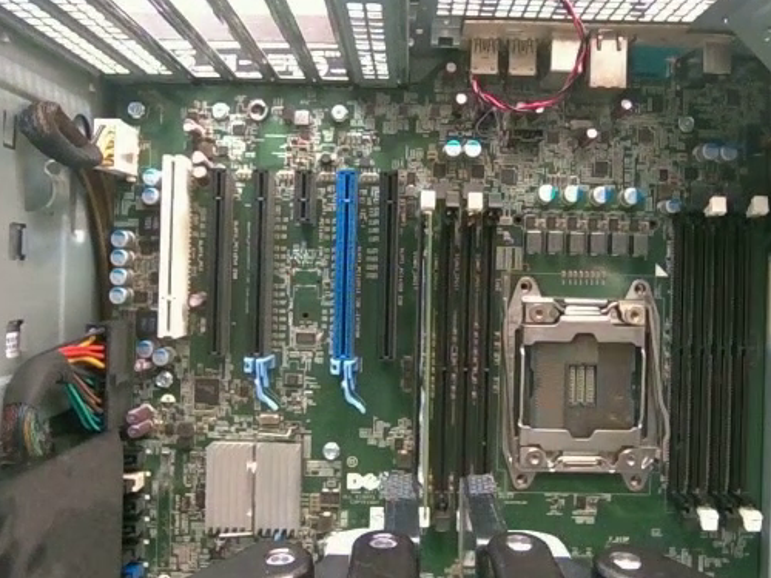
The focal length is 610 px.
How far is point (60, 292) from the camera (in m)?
0.27
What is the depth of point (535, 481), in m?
0.30
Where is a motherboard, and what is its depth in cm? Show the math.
Position in the image: (418, 282)
Opposite edges: (118, 311), (753, 320)
Span in the image = √((753 - 118)² + (320 - 311)²) = 635 px
Real span ≈ 31.3 cm
Distance from the camera = focal length × real span / span in the image = 610 × 31.3 / 635 = 30.1 cm
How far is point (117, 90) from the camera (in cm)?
29.8
